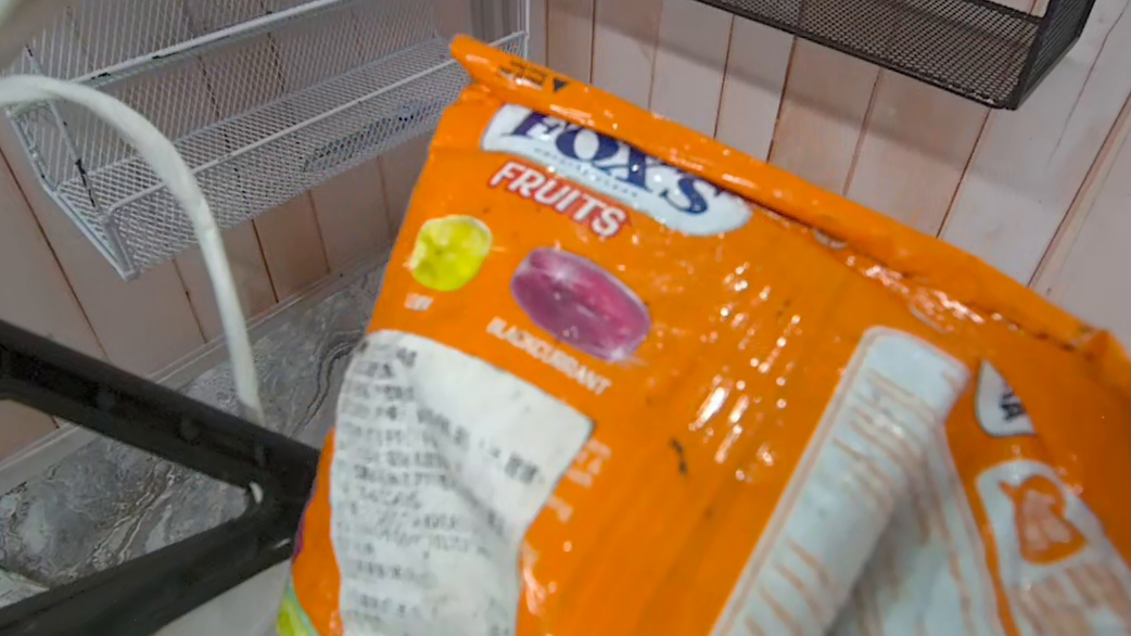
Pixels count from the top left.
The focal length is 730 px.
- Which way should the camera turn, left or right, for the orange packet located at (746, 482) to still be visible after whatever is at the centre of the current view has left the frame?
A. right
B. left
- A. right
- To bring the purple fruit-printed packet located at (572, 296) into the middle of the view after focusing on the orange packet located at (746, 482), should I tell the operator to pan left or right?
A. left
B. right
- A. left
